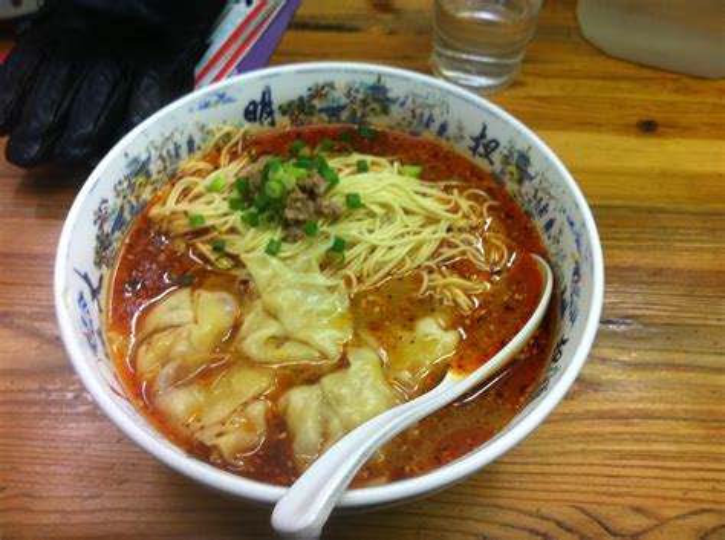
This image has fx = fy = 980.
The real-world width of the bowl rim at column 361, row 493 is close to 18.1 centimetres.
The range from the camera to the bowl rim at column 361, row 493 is 32.6 centimetres.
